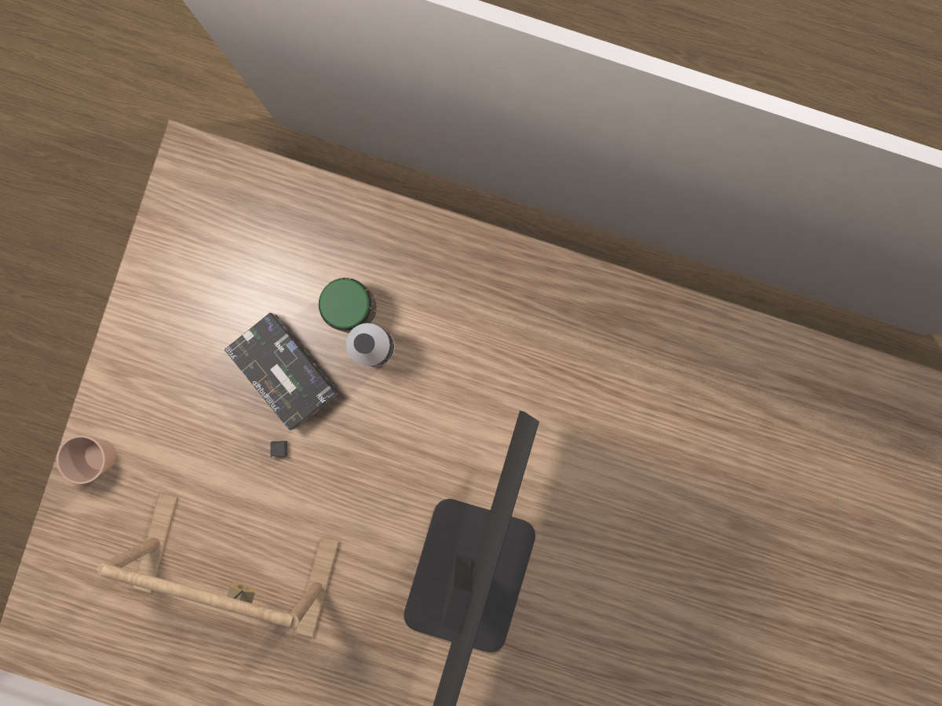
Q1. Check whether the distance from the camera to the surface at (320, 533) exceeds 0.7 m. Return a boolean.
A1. true

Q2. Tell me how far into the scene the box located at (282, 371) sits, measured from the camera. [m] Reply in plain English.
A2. Roughly 1.68 m from the viewpoint.

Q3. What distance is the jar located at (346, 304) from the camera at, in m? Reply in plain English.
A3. Depth: 1.63 m.

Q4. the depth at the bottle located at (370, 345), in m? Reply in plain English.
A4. I'd estimate 1.56 m.

